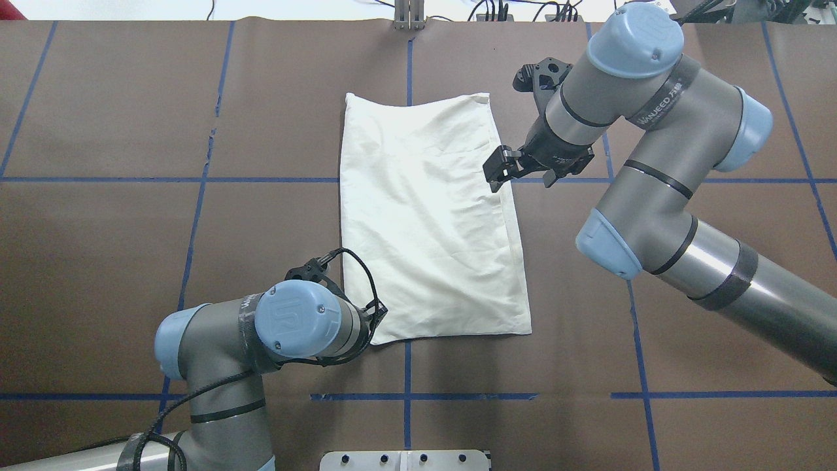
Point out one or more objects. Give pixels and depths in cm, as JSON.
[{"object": "black cables on back desk", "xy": [492, 8], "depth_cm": 113.8}]
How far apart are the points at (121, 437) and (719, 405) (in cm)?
97.5
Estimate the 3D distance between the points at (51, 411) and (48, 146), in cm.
51.3
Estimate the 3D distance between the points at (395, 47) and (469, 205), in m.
0.417
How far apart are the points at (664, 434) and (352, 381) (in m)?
0.516
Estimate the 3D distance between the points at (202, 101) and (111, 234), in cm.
32.3
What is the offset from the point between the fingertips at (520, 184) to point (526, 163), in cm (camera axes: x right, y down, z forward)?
-1.0, -1.8, -8.9
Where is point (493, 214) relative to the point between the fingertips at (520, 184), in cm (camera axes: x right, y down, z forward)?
-2.0, 4.1, 14.2
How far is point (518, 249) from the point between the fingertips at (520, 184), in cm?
16.0
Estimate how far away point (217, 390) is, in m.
0.461
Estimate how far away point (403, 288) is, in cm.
80.2
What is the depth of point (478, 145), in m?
0.910
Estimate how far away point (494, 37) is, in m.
1.027
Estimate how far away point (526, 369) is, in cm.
77.2
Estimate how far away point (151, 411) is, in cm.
74.2
